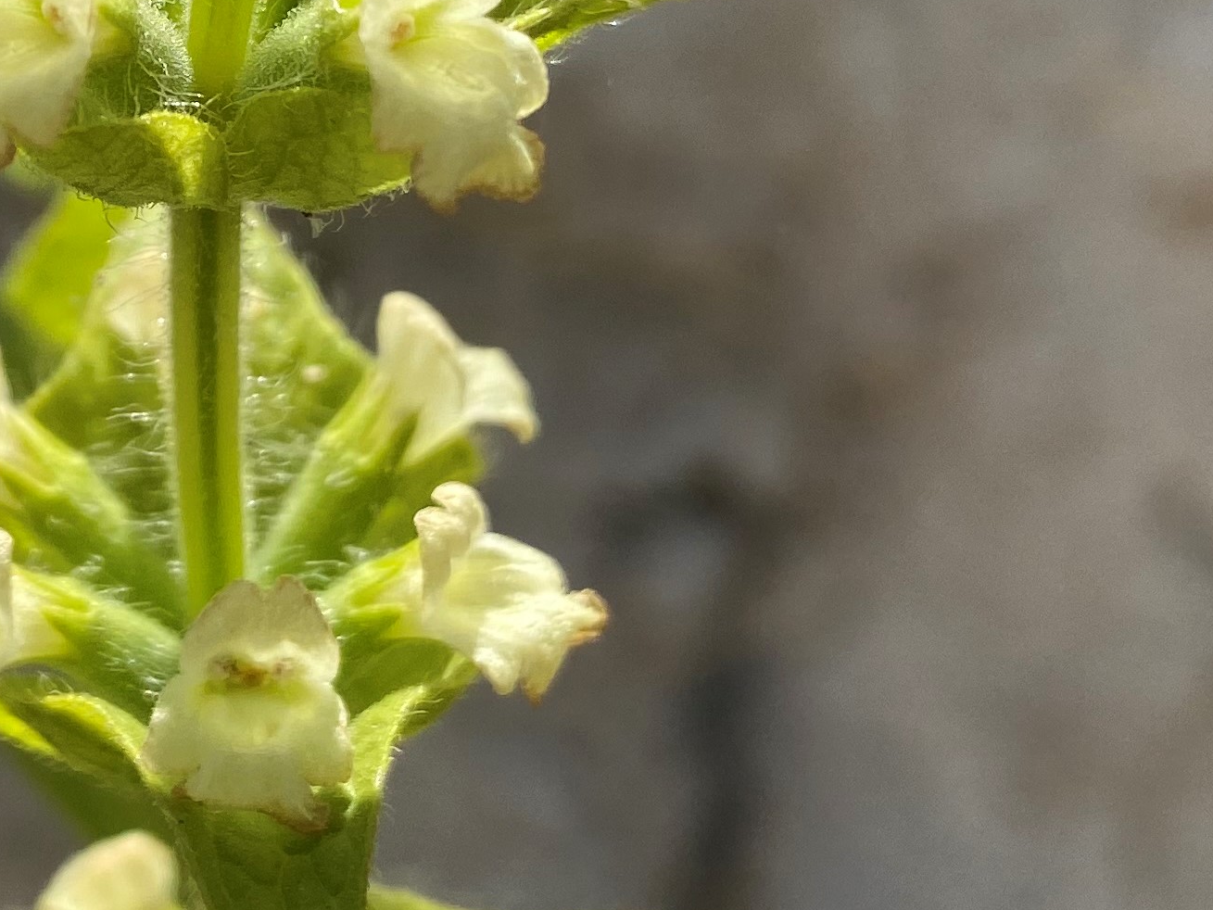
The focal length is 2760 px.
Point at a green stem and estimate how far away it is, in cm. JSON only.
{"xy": [207, 397], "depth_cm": 10.8}
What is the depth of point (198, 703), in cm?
9.9
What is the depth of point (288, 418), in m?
0.126
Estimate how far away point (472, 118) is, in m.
0.093
